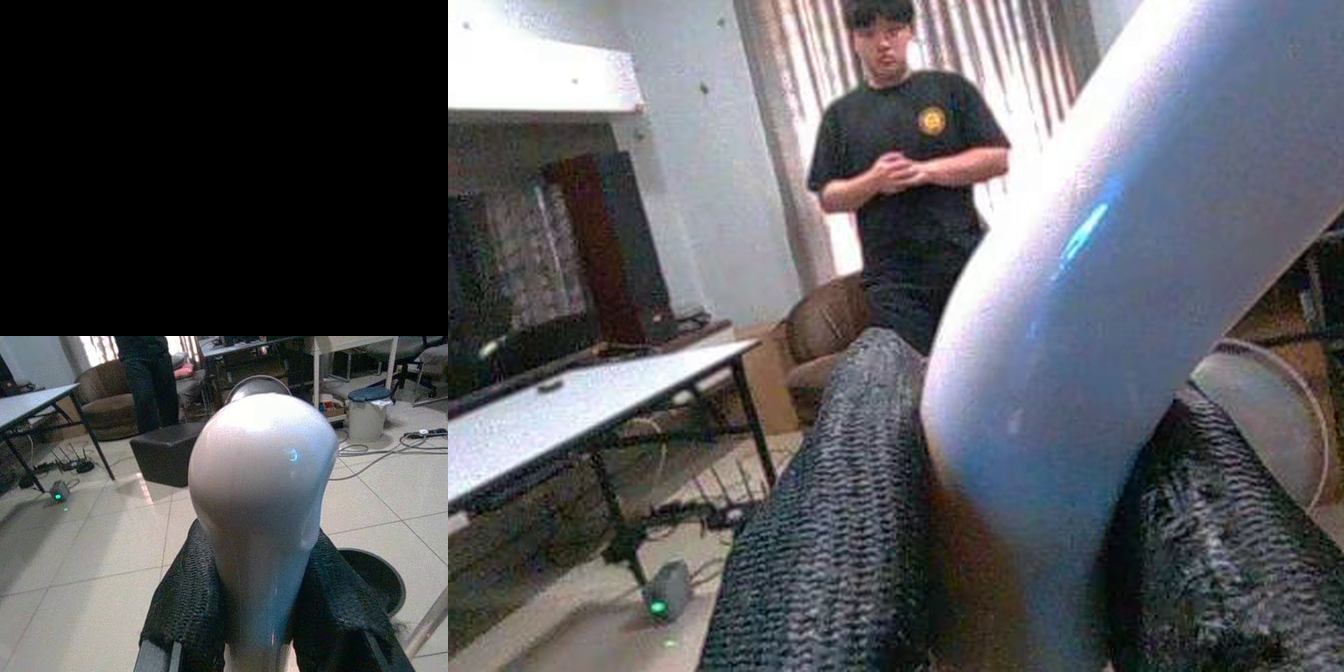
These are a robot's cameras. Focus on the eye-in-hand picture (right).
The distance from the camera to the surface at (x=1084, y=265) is 6.7cm.
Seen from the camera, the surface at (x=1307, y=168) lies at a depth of 6.6cm.
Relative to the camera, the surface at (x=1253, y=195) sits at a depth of 6.6cm.
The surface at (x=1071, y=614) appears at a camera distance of 7.6cm.
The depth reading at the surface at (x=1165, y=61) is 6.7cm.
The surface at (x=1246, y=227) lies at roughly 6.7cm from the camera.
